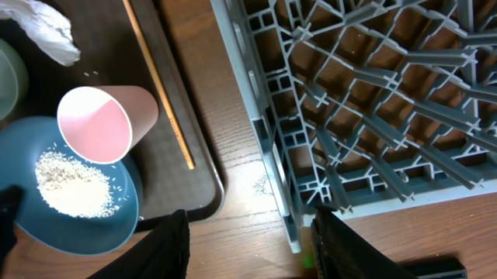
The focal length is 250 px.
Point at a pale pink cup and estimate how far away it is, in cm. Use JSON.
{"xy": [107, 115], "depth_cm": 29.4}
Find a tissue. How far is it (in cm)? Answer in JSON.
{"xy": [45, 25], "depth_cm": 28.9}
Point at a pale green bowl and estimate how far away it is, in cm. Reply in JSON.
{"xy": [14, 81], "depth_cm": 28.5}
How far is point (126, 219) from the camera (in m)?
0.364
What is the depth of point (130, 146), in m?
0.243
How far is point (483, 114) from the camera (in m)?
0.271
